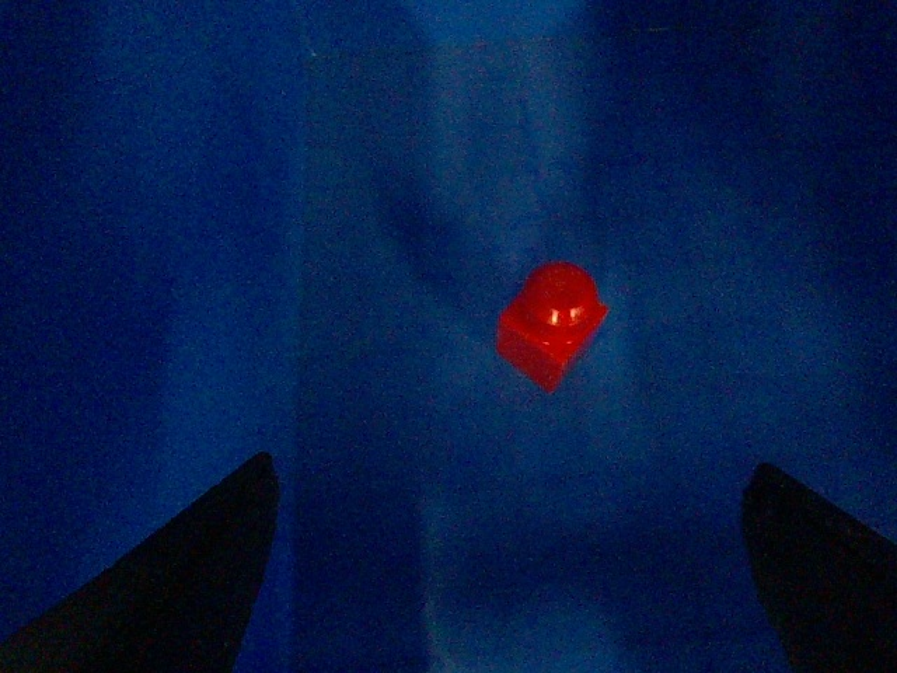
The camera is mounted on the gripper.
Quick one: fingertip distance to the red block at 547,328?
12 cm
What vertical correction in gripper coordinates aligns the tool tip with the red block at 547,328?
3 cm down
